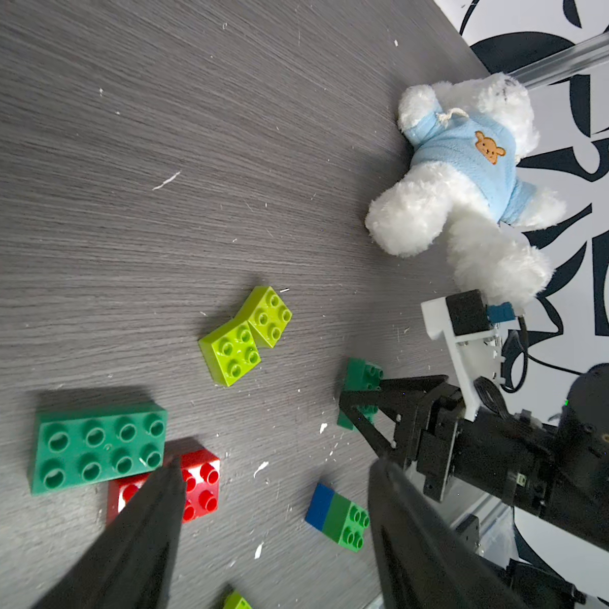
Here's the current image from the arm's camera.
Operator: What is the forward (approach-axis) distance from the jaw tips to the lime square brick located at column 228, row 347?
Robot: Something like 12.6 centimetres.
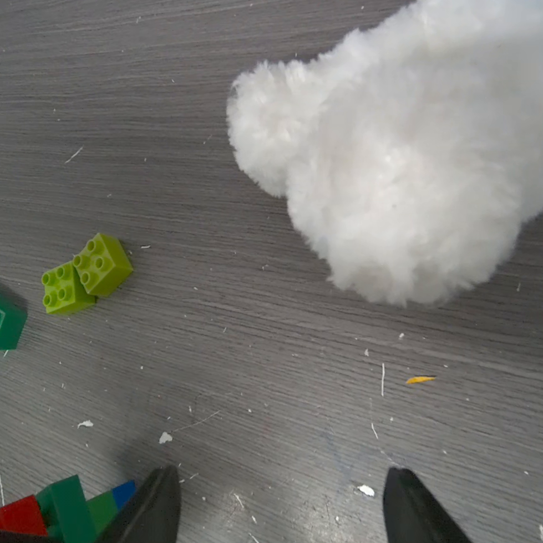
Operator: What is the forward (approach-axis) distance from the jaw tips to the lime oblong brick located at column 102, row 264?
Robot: Something like 18.2 centimetres.
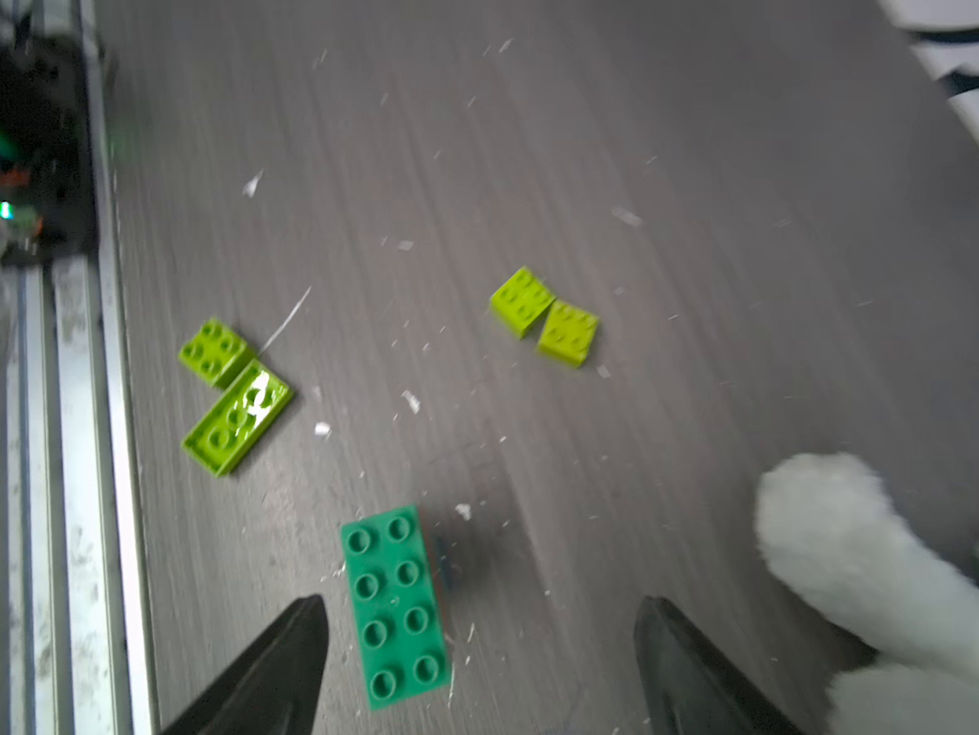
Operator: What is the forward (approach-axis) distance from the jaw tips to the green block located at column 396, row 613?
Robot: Something like 4.4 centimetres.
